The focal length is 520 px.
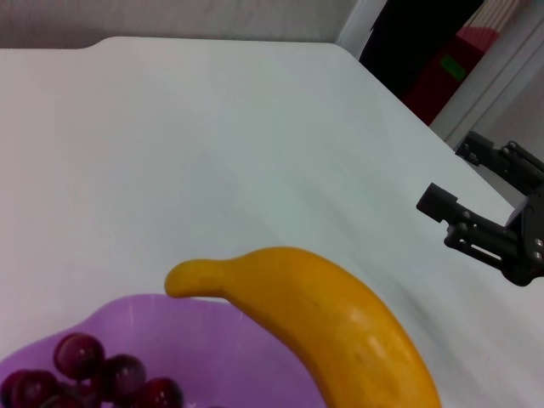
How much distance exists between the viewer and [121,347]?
0.963 feet

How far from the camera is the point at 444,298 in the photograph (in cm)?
45.1

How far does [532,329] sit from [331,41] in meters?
0.486

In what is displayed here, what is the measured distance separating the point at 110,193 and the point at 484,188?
44.4cm

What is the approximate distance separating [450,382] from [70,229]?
0.960 ft

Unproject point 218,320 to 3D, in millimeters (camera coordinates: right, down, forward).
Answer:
(-30, 71, 321)

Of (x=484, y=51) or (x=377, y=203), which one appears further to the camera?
(x=484, y=51)

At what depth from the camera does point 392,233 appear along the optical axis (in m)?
0.485

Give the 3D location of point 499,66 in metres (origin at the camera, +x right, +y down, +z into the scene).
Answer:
(0.670, -0.402, 1.504)

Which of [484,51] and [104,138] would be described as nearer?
[104,138]

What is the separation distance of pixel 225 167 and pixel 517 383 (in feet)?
0.971

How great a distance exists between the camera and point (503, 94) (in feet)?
4.976

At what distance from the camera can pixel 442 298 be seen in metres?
0.450

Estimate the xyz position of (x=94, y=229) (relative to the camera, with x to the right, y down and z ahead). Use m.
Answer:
(-0.116, 0.015, 0.352)

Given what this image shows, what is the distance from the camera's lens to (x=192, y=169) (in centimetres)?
43.3

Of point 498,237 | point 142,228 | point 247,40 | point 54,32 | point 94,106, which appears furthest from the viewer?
point 247,40

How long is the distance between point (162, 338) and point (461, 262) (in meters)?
0.316

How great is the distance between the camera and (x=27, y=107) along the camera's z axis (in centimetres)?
40.4

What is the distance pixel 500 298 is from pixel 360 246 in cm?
14.5

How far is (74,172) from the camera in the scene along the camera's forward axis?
0.379 m

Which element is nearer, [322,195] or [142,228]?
[142,228]

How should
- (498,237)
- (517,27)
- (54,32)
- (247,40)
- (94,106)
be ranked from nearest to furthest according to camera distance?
(498,237)
(94,106)
(54,32)
(247,40)
(517,27)

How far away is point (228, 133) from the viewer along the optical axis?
1.601 feet
